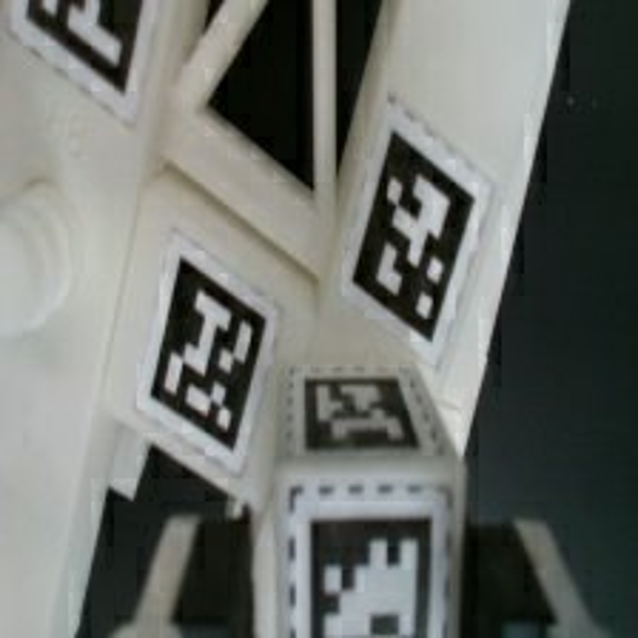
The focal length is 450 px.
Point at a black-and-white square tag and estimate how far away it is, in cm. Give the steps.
Location: (209, 354)
Edges: (152, 340), (265, 368)
Size in pixels = √((265 − 152)² + (368 − 340)²) = 116 px
Actual size ≈ 2.5 cm
Depth = focal length × actual size ÷ size in pixels = 450 × 2.5 ÷ 116 = 9.7 cm
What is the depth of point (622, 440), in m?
0.22
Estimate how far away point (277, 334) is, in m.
0.10
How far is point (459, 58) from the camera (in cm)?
9.2
